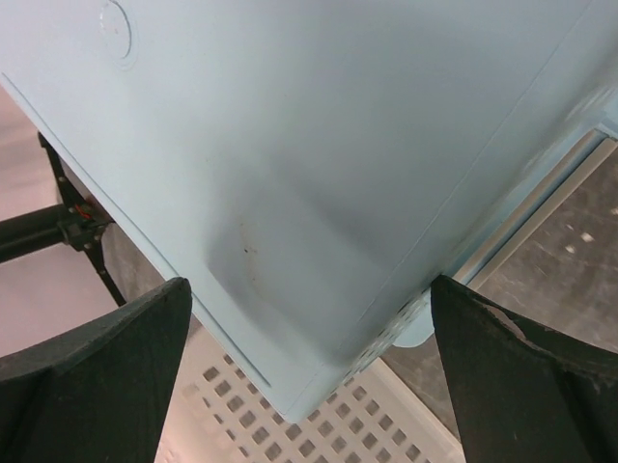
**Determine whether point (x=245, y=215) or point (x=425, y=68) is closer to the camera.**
point (x=425, y=68)

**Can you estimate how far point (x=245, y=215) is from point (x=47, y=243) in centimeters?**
34.2 centimetres

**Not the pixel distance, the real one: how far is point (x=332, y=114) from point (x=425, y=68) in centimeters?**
2.7 centimetres

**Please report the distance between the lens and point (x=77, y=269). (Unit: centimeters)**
56.9 centimetres

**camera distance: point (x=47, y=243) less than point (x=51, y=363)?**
no

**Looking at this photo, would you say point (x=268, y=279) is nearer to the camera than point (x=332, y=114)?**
no

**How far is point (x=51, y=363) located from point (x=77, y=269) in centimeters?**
56.2 centimetres

